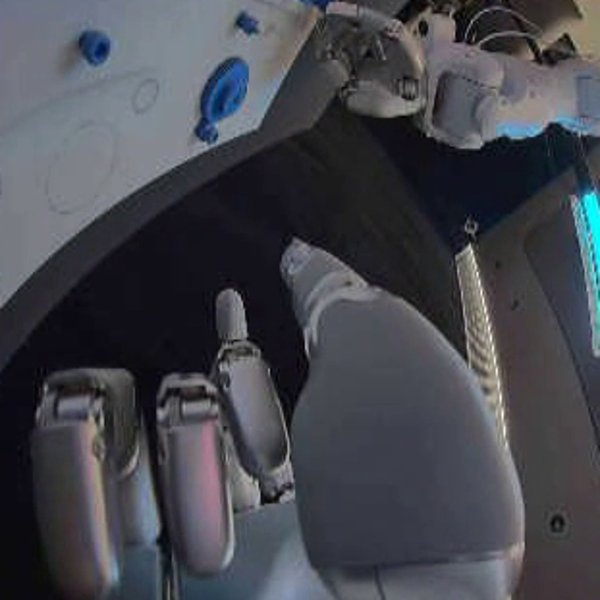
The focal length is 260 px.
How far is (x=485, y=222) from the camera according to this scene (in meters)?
2.474

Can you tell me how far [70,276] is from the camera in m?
0.204

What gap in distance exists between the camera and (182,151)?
0.258 m

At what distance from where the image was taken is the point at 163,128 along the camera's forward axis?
0.203m

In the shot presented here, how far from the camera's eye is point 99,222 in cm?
21.1

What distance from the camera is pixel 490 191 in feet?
7.548

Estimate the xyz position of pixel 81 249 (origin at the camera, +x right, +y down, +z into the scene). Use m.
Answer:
(-0.212, -0.047, 0.204)

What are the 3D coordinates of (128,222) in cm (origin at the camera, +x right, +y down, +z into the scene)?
(-19.7, -7.7, 26.3)

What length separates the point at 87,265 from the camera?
223 millimetres

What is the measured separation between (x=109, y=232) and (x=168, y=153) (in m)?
0.092

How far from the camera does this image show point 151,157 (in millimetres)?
214

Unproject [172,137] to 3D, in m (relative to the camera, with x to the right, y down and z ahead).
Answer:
(-0.124, -0.132, 0.226)

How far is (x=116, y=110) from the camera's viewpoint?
0.465ft
